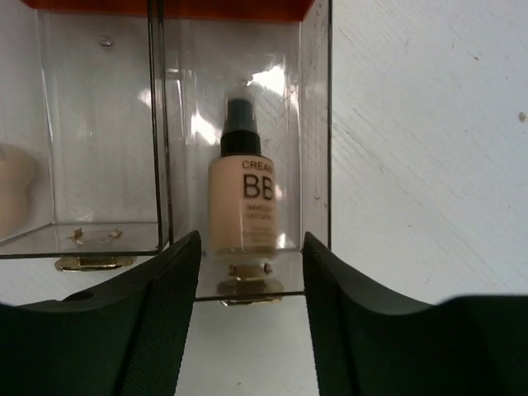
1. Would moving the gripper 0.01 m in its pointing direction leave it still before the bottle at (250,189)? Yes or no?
Yes.
